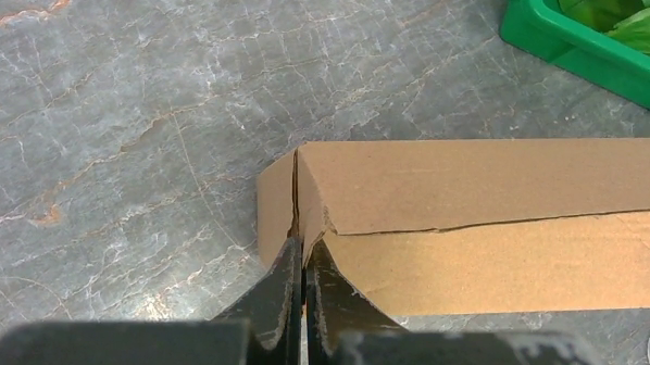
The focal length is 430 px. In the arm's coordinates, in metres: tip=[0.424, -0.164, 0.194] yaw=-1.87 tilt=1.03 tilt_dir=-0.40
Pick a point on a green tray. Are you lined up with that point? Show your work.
Green tray: at (535, 24)
Spot straight below the gripper: (265, 256)
Gap right in the image ≈ 0.208 m
Gap up in the image ≈ 0.184 m
Image right, in the arm's axes = (cos(yaw), sin(yaw)) = (cos(-1.87), sin(-1.87)) = (-0.295, -0.956)
Image up, in the arm's axes = (-sin(yaw), cos(yaw)) = (0.956, -0.295)
Move = gap right * image right + gap up * image up = 0.208 * (-0.295, -0.956) + 0.184 * (0.956, -0.295) = (0.115, -0.253) m
New position = tip + move = (0.424, -0.164) + (0.115, -0.253) = (0.539, -0.417) m
Distance to move = sqrt(0.115^2 + (-0.253)^2) = 0.278 m
Lined up (within 0.02 m)? 0.278 >= 0.02, so no
